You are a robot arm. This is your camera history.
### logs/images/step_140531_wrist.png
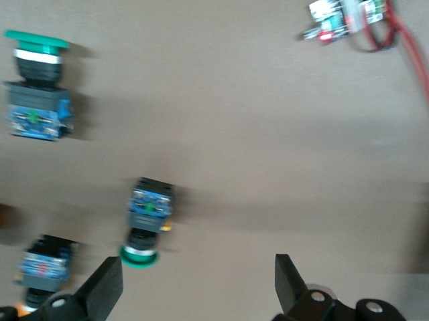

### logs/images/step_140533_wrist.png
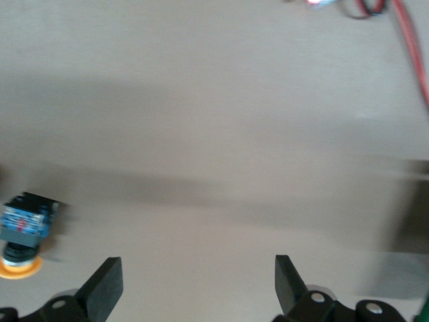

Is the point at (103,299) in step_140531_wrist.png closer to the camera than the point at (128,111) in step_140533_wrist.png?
Yes.
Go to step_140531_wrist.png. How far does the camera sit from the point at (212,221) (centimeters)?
26.9
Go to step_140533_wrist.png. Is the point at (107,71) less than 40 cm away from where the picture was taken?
Yes.
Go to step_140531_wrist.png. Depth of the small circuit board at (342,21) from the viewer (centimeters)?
21.3
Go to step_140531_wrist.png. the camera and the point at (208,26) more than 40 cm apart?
No.
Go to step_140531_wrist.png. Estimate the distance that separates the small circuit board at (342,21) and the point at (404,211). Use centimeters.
21.0
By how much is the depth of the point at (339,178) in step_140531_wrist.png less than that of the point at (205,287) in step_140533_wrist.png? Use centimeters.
5.2
